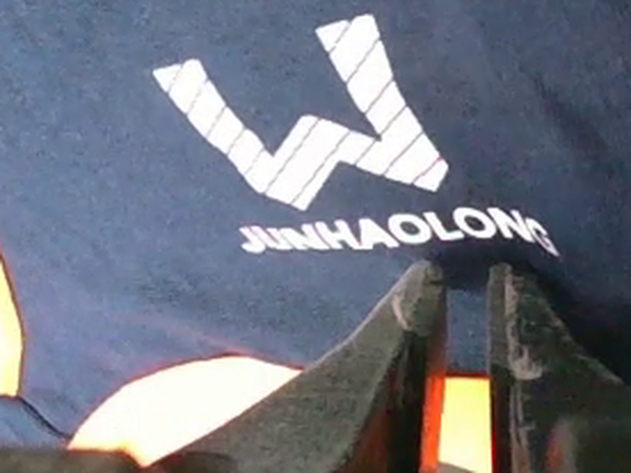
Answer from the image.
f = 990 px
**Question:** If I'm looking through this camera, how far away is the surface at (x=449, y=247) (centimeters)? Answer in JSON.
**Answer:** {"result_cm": 14.6}

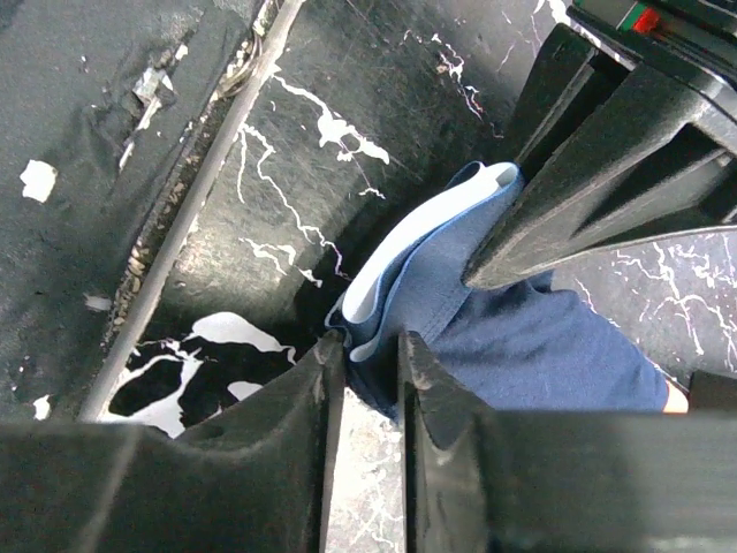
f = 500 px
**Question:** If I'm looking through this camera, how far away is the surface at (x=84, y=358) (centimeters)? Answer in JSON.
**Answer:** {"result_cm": 11.9}

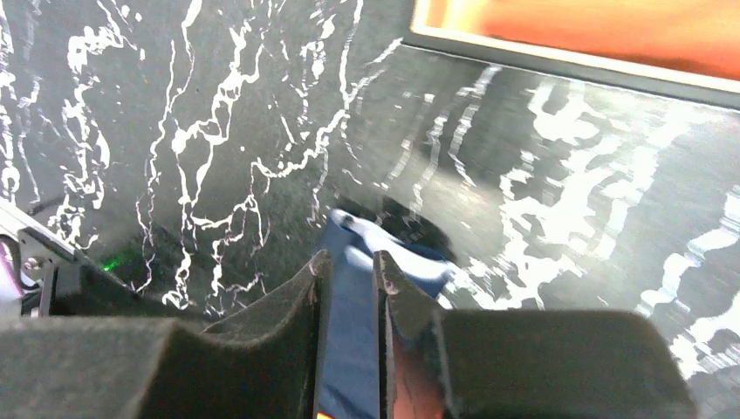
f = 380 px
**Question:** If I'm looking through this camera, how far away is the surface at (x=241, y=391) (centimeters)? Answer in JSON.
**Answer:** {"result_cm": 5.3}

